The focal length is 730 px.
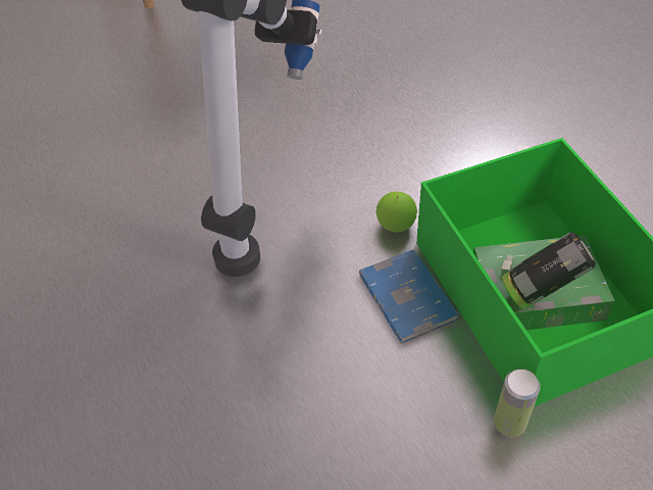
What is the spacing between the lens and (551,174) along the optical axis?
56.71 inches

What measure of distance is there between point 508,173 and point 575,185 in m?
0.129

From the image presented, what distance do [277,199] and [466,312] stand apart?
478 mm

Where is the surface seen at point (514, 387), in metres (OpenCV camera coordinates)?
(0.281, 0.213, 1.083)

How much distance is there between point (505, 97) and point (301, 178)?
543mm

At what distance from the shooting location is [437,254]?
4.443 ft

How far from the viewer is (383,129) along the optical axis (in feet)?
5.477

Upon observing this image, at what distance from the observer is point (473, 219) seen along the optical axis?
1.453m

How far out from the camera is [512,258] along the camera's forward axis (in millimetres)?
1315

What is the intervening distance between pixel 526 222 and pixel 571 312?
0.841 ft

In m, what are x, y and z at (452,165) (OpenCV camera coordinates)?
(0.274, -0.172, 1.583)

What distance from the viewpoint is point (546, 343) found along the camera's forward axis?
50.40 inches

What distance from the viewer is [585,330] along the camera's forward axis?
1.294m

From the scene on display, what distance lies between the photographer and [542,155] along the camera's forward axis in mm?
1385

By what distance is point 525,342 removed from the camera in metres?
1.105

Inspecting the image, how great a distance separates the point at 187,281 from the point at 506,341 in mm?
611

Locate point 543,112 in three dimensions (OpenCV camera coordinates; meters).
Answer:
(0.505, -0.308, 1.684)

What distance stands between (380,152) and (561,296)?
1.786ft
